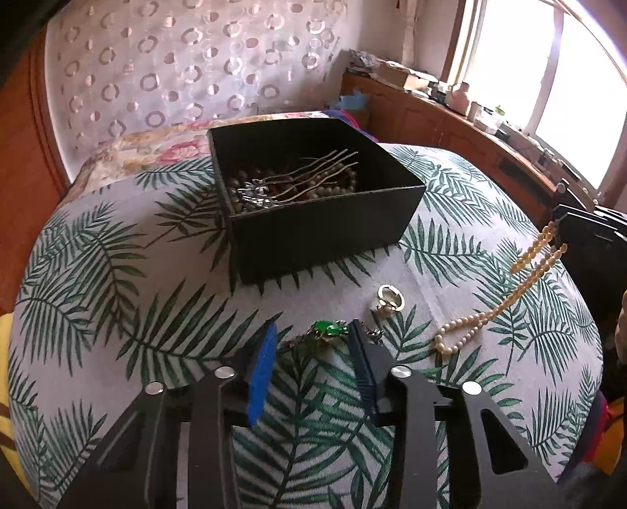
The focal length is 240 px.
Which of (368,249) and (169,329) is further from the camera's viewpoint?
(368,249)

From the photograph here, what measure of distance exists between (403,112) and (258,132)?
5.242ft

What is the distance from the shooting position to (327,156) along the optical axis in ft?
0.716

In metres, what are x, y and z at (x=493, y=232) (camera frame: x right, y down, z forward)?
(0.213, -0.040, 0.225)

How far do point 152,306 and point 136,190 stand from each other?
0.487 ft

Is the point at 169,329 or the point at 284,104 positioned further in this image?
the point at 284,104

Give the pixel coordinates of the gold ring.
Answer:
(390,300)

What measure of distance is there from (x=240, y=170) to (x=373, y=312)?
0.537ft

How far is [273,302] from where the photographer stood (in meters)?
0.142

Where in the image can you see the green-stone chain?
[327,331]

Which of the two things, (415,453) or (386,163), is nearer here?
(415,453)

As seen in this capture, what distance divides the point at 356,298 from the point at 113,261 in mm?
186

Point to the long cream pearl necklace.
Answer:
(506,302)

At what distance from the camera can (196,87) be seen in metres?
1.260

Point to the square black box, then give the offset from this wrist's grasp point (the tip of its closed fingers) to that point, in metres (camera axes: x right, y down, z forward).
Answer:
[325, 235], offset (0.008, -0.053, 0.008)

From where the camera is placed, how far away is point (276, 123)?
184 mm

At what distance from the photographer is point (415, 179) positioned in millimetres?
147

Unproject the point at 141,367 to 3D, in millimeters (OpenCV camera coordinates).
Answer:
(-98, 58, 103)

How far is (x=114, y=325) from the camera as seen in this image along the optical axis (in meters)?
0.113

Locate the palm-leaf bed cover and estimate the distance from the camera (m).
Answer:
[118, 282], 0.131 m

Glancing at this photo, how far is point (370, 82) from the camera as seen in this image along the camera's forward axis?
4.668 feet

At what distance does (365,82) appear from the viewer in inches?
57.78
